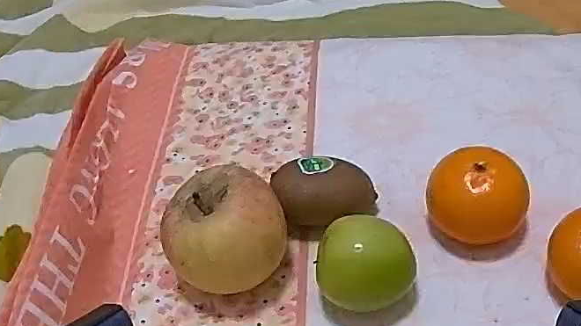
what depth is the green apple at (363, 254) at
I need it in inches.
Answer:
Roughly 13 inches.
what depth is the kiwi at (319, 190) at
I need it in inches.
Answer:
Roughly 15 inches.
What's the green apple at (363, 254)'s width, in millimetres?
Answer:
About 53 millimetres across.
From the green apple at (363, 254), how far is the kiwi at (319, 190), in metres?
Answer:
0.06 metres
